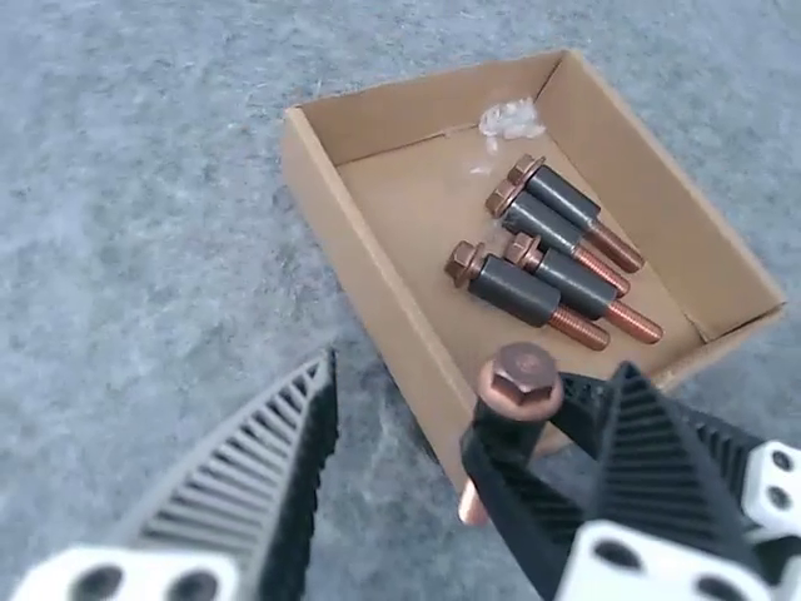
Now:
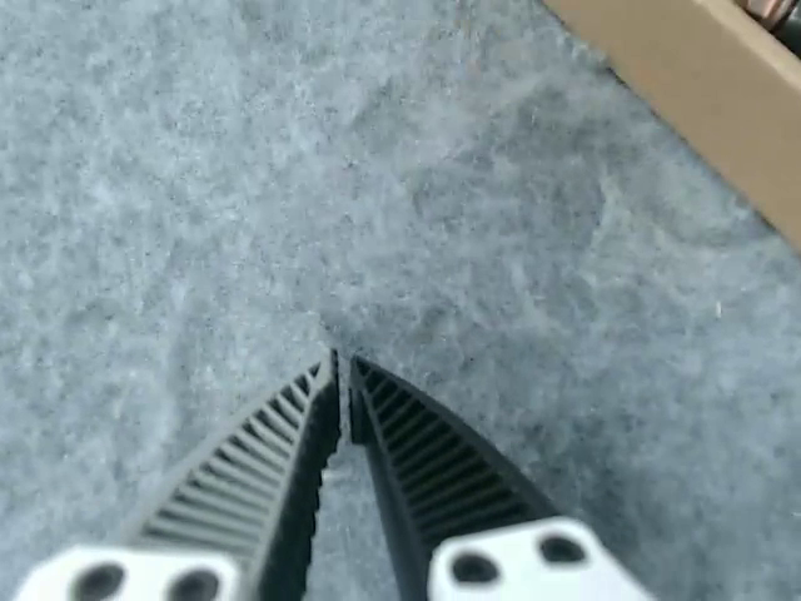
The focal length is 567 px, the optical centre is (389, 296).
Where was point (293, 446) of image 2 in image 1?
on the gripper
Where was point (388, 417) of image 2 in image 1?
on the gripper
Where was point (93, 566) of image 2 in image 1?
on the gripper
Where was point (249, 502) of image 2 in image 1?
moved
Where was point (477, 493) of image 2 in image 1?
on the gripper
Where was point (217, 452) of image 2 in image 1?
on the gripper
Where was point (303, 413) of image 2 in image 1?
on the gripper
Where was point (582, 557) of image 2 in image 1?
on the gripper
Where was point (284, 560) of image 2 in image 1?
on the gripper
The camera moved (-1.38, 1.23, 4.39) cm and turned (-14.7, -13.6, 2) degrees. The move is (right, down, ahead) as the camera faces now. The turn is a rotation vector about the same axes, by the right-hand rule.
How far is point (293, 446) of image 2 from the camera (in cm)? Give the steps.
In image 1: it moves with the camera, so can't triangulate
Estimated depth: about 9.8 cm
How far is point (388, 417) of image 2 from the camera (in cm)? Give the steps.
In image 1: it moves with the camera, so can't triangulate
Estimated depth: about 10.9 cm
